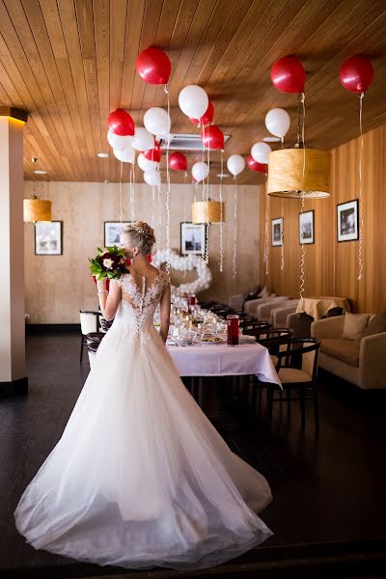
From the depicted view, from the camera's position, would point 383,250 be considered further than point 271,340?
Yes

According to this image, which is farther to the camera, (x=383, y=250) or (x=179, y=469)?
(x=383, y=250)

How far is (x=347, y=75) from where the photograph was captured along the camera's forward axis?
4766 mm

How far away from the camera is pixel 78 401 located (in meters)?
3.44

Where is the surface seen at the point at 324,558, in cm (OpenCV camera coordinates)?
(71, 144, 286)

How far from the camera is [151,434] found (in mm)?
3129

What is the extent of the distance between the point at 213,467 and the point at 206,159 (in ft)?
24.2

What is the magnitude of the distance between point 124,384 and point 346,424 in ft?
9.01

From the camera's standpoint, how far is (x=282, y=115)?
19.0 feet

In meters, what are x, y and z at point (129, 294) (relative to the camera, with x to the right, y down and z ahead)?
(-0.41, 0.03, 3.44)

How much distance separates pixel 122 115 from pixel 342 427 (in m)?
4.16

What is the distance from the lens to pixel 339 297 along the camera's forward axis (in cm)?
865

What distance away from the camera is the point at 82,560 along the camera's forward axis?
2693 mm

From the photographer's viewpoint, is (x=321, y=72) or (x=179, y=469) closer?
(x=179, y=469)

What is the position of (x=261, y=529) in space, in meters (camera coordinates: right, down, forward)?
(0.38, 1.33, 2.96)

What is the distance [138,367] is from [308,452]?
72.4 inches

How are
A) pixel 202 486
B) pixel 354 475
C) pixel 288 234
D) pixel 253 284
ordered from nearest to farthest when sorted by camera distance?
pixel 202 486 < pixel 354 475 < pixel 288 234 < pixel 253 284

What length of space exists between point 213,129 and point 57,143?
2985 mm

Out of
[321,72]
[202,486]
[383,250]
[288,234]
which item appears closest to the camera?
[202,486]

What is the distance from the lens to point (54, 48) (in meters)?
4.69

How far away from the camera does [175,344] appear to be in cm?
461

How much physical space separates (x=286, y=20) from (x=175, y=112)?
2735 mm

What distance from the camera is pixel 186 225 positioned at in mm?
12766
